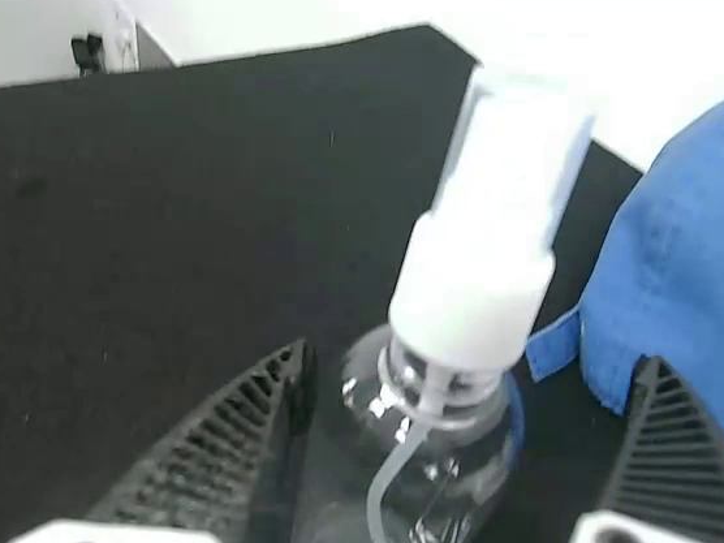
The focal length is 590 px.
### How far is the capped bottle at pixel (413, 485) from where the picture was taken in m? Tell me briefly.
The camera is 0.114 meters from the capped bottle at pixel (413, 485).

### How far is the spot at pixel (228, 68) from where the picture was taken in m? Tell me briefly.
The camera is 0.366 meters from the spot at pixel (228, 68).

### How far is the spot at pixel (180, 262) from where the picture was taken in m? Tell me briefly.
The camera is 0.247 meters from the spot at pixel (180, 262).

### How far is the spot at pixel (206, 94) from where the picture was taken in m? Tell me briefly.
The camera is 0.341 meters from the spot at pixel (206, 94).

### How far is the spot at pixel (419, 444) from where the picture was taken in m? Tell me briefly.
The camera is 0.109 meters from the spot at pixel (419, 444).

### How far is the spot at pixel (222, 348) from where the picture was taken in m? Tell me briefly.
The camera is 0.220 meters from the spot at pixel (222, 348).

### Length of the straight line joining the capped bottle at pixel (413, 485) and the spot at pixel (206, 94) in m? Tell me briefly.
About 0.287 meters apart.

